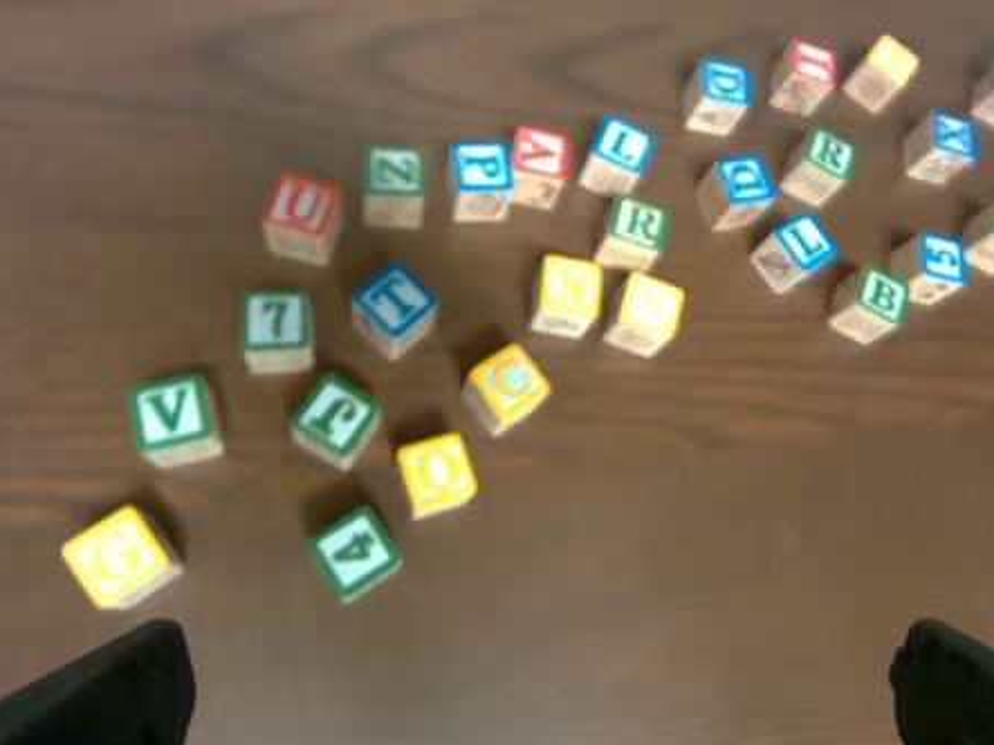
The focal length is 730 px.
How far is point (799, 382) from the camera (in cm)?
42.3
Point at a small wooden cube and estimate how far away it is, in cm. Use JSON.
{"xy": [176, 416], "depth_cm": 31.3}
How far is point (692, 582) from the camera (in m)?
0.373
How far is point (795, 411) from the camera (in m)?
0.417
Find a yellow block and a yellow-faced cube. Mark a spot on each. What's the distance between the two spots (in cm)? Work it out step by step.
Yellow block: at (510, 380), depth ≈ 35.1 cm
Yellow-faced cube: at (120, 557), depth ≈ 29.2 cm
Offset across the image ≈ 17.2 cm
Depth offset = 35.1 - 29.2 = 5.9 cm
Distance = √(offset across the image² + depth offset²) = √(17.2² + 5.9²) = 18.2 cm
